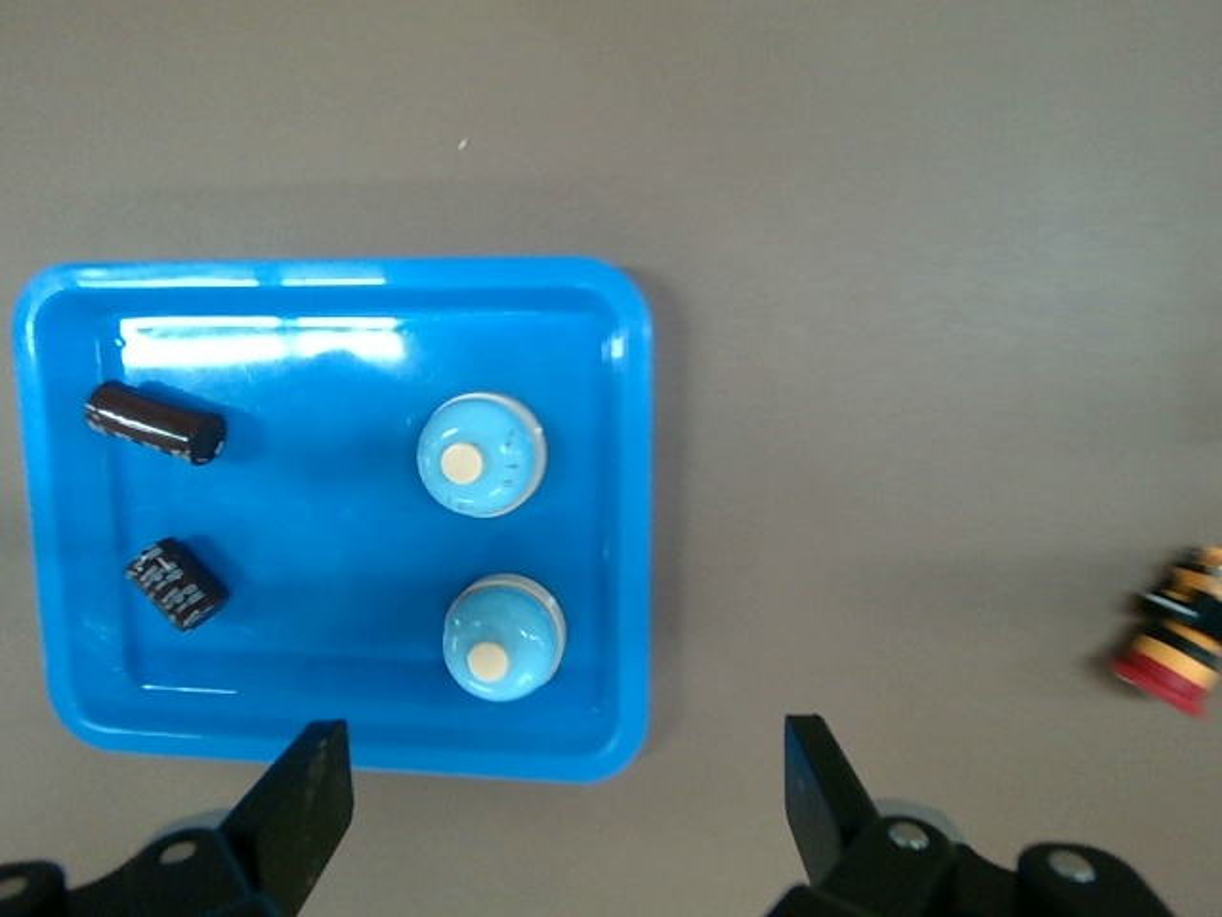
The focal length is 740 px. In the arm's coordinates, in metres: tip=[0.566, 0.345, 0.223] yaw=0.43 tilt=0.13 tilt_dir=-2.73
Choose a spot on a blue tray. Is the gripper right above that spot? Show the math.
Blue tray: pixel (325, 362)
Going straight down, the gripper lands at: (642, 538)
Offset right in the image ≈ -0.171 m
Offset up in the image ≈ 0.087 m
Image right, in the arm's axes = (cos(yaw), sin(yaw)) = (cos(0.43), sin(0.43)) = (0.909, 0.417)
Image up, in the arm's axes = (-sin(yaw), cos(yaw)) = (-0.417, 0.909)
Move = offset right × image right + offset up × image up = -0.171 × (0.909, 0.417) + 0.087 × (-0.417, 0.909) = (-0.192, 0.008) m
New position = tip + move = (0.566, 0.345) + (-0.192, 0.008) = (0.374, 0.353) m
Length of the move = √((-0.192)² + 0.008²) = 0.192 m
Lined up (within 0.02 m)? 0.192 ≥ 0.02, so no
